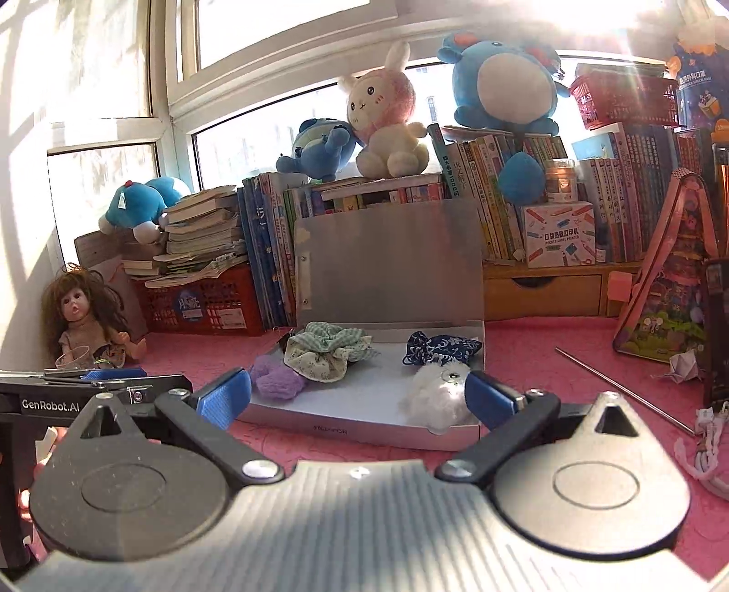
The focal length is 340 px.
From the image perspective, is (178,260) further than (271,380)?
Yes

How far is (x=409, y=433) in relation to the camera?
0.288 meters

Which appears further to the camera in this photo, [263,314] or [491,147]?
[263,314]

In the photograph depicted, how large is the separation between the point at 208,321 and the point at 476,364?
543 mm

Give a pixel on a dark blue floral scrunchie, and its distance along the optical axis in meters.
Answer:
(440, 349), 0.409 meters

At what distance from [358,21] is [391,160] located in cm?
36.1

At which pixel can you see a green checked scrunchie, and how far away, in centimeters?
(331, 351), 44.8 centimeters

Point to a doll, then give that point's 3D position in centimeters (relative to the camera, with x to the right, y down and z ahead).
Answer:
[84, 314], at (-54.8, 4.8, 50.8)

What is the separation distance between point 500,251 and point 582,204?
0.166 metres

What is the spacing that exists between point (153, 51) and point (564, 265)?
120.0cm

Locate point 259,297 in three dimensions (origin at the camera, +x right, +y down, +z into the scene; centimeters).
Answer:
(-19.4, 1.3, 62.5)

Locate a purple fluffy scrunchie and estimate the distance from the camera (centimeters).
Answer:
[276,383], 39.5 centimeters

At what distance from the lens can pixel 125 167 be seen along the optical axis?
71.4 cm

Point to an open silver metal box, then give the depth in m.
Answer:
(346,426), 0.311 m

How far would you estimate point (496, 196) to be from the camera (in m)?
0.519

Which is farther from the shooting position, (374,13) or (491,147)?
(374,13)

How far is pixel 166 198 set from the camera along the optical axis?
688 millimetres

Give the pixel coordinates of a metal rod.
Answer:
(624,390)

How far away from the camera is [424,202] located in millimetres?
500

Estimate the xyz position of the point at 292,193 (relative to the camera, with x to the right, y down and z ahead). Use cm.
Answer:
(-12.2, -17.3, 57.6)

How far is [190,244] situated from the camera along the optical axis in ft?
2.013

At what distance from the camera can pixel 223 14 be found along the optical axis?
2.242 feet

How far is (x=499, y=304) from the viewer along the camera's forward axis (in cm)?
50.3
